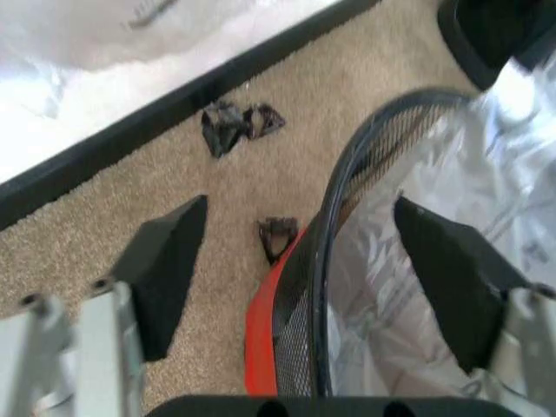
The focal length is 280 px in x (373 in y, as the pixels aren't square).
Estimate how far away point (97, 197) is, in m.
0.335
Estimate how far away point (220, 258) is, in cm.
37.0
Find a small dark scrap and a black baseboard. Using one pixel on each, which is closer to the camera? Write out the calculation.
Small dark scrap: at (224, 123), depth: about 41.7 cm
Black baseboard: at (49, 180), depth: about 28.9 cm
Depths: 28.9 < 41.7
Closer to the camera: black baseboard
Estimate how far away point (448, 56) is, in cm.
66.8
